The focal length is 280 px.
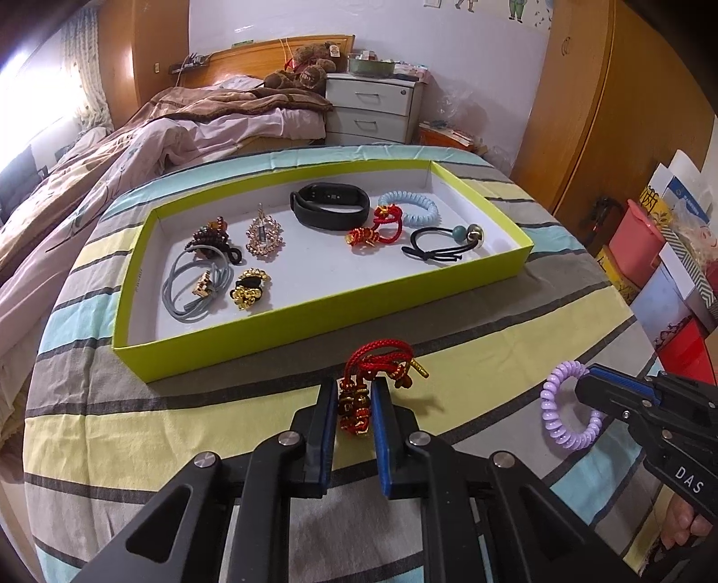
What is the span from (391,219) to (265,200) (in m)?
0.11

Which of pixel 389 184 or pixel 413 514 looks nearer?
pixel 413 514

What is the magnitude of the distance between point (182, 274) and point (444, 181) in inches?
9.88

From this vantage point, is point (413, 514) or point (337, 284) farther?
point (337, 284)

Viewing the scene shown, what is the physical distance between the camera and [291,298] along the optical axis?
0.16 m

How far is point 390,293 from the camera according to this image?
14.2 cm

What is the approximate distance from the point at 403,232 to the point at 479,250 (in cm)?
6.5

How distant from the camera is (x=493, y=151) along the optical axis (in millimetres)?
1259

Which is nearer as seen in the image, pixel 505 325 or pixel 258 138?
pixel 505 325

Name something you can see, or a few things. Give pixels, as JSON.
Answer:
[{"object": "black hair tie", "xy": [442, 247]}, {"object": "grey hair tie", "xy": [193, 287]}, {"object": "red cord bracelet", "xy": [377, 228]}, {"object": "red-and-gold cord bracelet", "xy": [374, 368]}, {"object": "blue coil tie", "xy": [411, 208]}, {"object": "pink bin", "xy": [637, 233]}]

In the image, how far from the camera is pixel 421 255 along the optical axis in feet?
0.63

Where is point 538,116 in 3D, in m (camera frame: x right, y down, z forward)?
(0.900, -0.972, 0.867)

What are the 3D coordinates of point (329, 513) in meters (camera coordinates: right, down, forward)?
(-0.011, 0.086, 0.096)

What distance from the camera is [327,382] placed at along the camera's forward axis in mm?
115

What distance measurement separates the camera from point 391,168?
24.5cm

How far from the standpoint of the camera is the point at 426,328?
0.16 meters

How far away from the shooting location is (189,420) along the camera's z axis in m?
0.11

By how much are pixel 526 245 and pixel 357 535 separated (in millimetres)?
216
